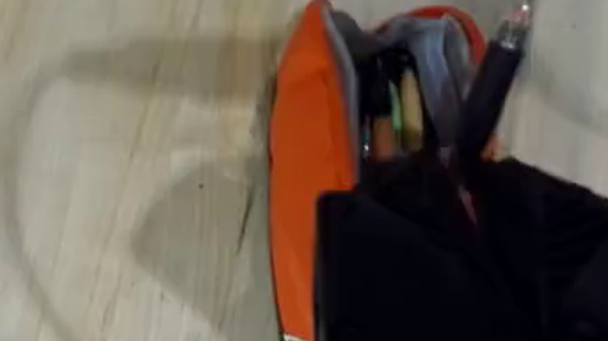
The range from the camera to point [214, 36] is 34 cm.
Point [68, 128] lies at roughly 34 cm from the camera.
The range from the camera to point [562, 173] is 36 cm.
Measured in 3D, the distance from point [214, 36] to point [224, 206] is 9 cm.
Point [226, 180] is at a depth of 35 cm.
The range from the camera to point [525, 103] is 36 cm.
